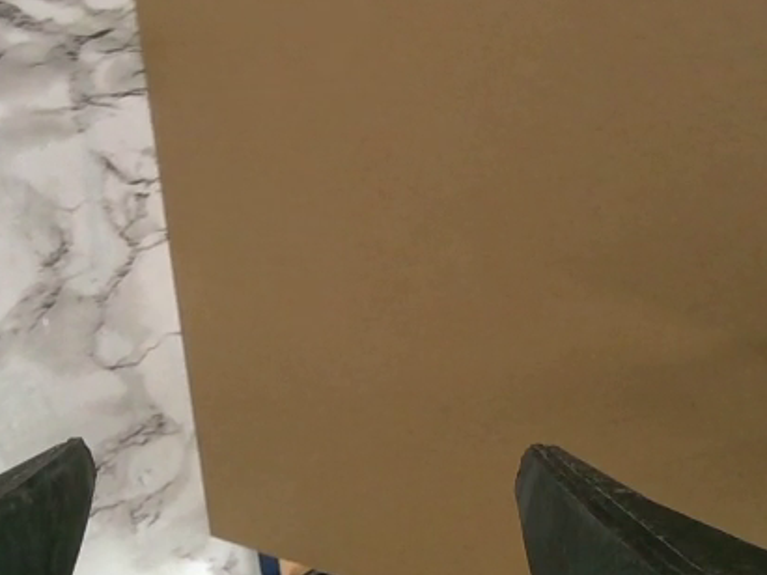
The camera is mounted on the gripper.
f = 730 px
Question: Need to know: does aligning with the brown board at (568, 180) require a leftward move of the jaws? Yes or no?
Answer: No

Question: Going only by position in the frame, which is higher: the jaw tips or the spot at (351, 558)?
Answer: The jaw tips

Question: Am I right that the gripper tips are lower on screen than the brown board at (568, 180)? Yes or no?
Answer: Yes

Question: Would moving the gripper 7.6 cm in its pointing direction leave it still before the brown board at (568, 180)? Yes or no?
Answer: Yes

